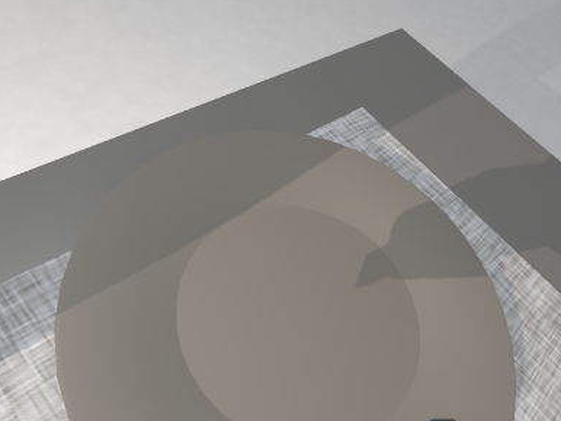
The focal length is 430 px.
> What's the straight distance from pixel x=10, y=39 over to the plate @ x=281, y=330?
Approx. 149.5 cm.
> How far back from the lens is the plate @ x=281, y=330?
Approx. 24.0 cm.
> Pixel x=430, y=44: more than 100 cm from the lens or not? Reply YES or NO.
YES.
